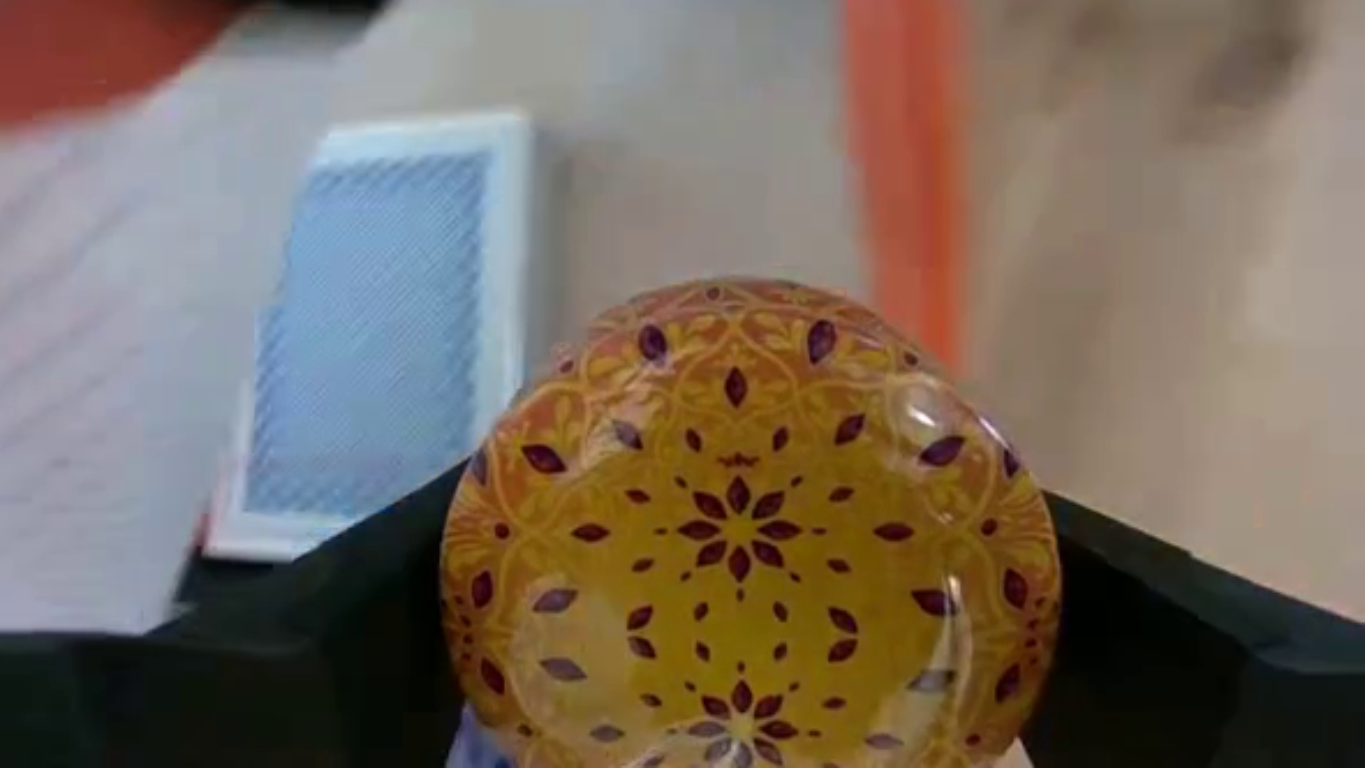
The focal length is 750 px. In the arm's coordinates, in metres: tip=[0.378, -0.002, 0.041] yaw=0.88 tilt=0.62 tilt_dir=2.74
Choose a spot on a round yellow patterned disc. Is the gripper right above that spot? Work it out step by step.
Round yellow patterned disc: at (753, 526)
Going straight down, the gripper lands at: (700, 489)
Gap right in the picture ≈ 0.009 m
Gap up in the picture ≈ -0.007 m
Picture right, in the arm's axes = (cos(yaw), sin(yaw)) = (cos(0.88), sin(0.88)) = (0.637, 0.771)
Picture up, in the arm's axes = (-sin(yaw), cos(yaw)) = (-0.771, 0.637)
Move = gap right * picture right + gap up * picture up = 0.009 * (0.637, 0.771) + (-0.007) * (-0.771, 0.637) = (0.011, 0.002) m
New position = tip + move = (0.378, -0.002) + (0.011, 0.002) = (0.389, 0.000) m
Length of the move = sqrt(0.011^2 + 0.002^2) = 0.011 m
Lined up (within 0.02 m)? 0.011 < 0.02, so yes
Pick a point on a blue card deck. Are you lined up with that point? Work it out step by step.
Blue card deck: at (375, 329)
Going straight down, the gripper lands at: (700, 489)
Gap right in the picture ≈ -0.076 m
Gap up in the picture ≈ 0.040 m
Picture right, in the arm's axes = (cos(yaw), sin(yaw)) = (cos(0.88), sin(0.88)) = (0.637, 0.771)
Picture up, in the arm's axes = (-sin(yaw), cos(yaw)) = (-0.771, 0.637)
Move = gap right * picture right + gap up * picture up = -0.076 * (0.637, 0.771) + 0.040 * (-0.771, 0.637) = (-0.079, -0.033) m
New position = tip + move = (0.378, -0.002) + (-0.079, -0.033) = (0.299, -0.035) m
Length of the move = sqrt((-0.079)^2 + (-0.033)^2) = 0.086 m
Lined up (within 0.02 m)? 0.086 >= 0.02, so no
